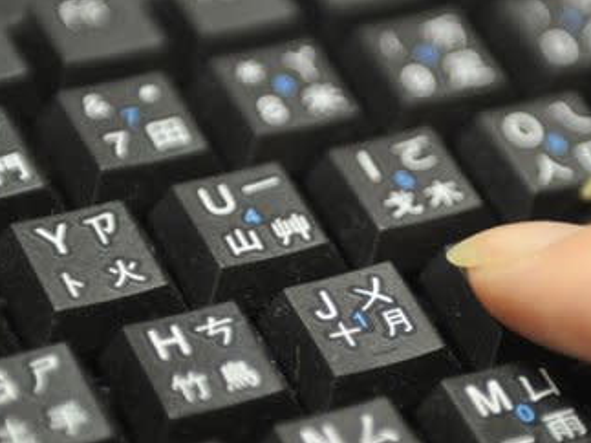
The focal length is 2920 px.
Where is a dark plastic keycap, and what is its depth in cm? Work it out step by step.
Position in the image: (196, 379)
Opposite edges: (101, 368), (290, 392)
Apparent span = sqrt((290 - 101)^2 + (392 - 368)^2) = 191 px
Physical span: about 1.6 cm
Distance = focal length * physical span / apparent span = 2920 * 1.6 / 191 = 24.5 cm
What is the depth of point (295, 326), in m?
0.26
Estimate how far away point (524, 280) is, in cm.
25.9
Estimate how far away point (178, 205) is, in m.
0.27
